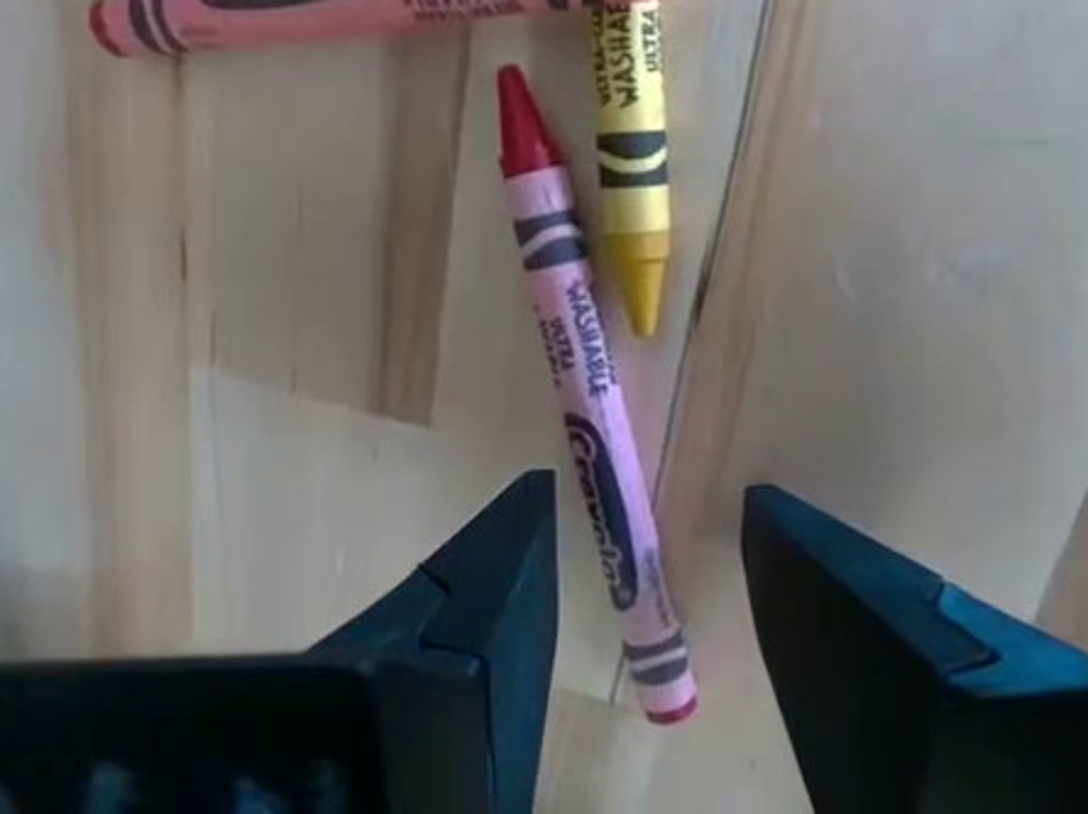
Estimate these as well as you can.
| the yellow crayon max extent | 1.4 inches |
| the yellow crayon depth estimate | 3.3 inches |
